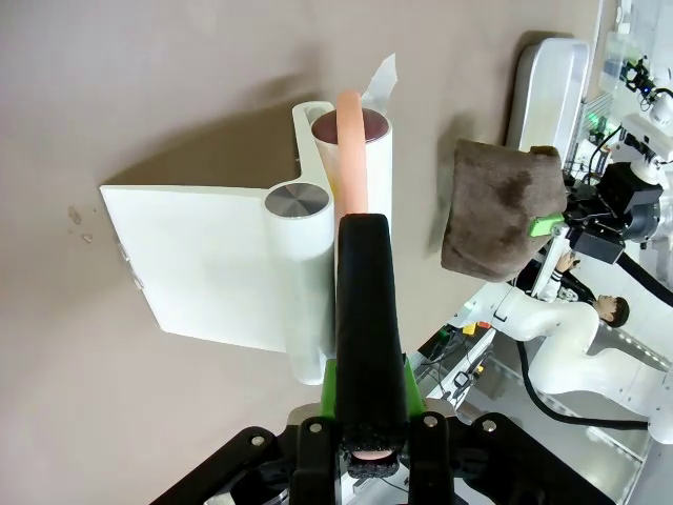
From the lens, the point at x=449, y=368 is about 1.140 m away.
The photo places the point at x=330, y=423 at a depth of 0.093 m.
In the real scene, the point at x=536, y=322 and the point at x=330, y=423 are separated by 0.861 m, point to point.
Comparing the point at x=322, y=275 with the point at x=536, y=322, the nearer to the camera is the point at x=322, y=275.
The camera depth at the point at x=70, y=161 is 0.136 m.
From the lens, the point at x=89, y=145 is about 0.140 m away.
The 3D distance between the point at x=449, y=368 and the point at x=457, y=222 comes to 0.886 m.
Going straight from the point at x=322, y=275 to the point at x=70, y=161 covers 0.122 m.
